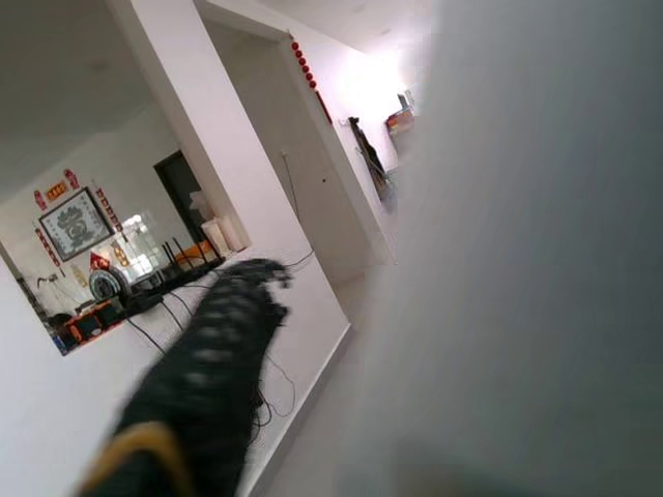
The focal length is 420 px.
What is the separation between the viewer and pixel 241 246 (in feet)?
6.015

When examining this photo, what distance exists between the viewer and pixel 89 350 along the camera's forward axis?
3.864ft

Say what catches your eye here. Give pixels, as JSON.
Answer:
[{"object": "leg", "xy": [538, 259]}]

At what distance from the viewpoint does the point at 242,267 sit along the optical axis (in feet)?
1.283
